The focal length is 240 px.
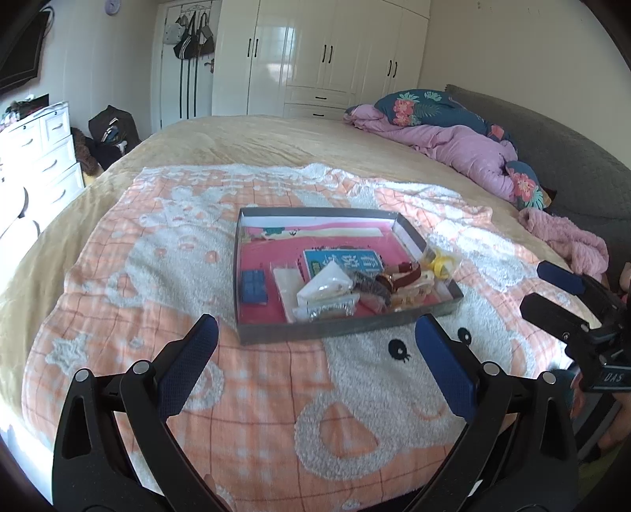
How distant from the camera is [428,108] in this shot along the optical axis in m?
1.111

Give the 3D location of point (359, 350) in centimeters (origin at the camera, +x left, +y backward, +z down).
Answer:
(-5.0, -25.8, 11.4)

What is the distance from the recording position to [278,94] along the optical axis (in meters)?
2.221

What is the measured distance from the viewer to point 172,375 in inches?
2.54

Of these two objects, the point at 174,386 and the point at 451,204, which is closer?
the point at 174,386

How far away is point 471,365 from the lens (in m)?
0.066

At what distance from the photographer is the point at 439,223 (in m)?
0.509

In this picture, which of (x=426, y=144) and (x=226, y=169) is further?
(x=426, y=144)

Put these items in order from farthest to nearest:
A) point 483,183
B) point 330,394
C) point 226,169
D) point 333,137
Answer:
point 333,137
point 483,183
point 226,169
point 330,394

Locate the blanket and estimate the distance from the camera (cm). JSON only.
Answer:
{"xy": [245, 394], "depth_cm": 19.5}

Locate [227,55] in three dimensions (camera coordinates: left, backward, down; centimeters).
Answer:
(91.0, -178.0, -203.1)

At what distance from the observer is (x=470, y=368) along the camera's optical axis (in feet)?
0.212

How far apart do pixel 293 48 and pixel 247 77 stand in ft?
1.923

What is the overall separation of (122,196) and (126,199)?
3.0 centimetres

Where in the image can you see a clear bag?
(441, 265)

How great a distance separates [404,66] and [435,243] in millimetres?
2901

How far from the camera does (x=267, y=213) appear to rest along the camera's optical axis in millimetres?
405

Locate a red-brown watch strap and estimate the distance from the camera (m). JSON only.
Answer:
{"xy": [402, 275], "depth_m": 0.322}

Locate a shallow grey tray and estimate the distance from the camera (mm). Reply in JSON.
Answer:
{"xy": [343, 330], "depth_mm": 263}

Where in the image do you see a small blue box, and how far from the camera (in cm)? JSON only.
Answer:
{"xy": [253, 286], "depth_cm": 27.9}

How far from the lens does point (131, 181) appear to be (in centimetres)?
49.7

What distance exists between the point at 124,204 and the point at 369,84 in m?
2.812
